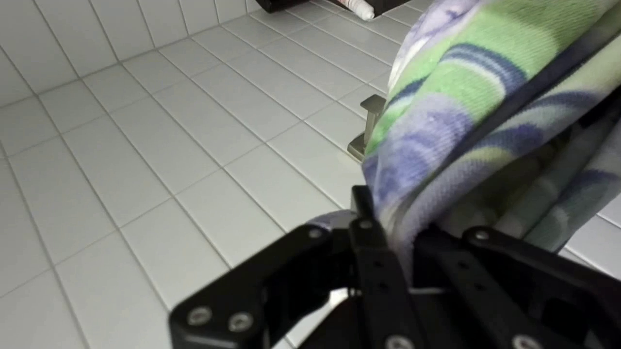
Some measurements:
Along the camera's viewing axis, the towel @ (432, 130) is 13 cm out.
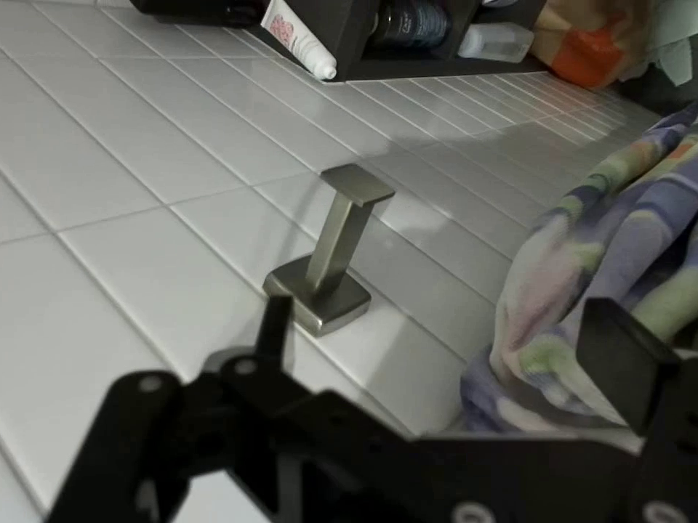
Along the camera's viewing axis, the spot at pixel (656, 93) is 129 cm out.
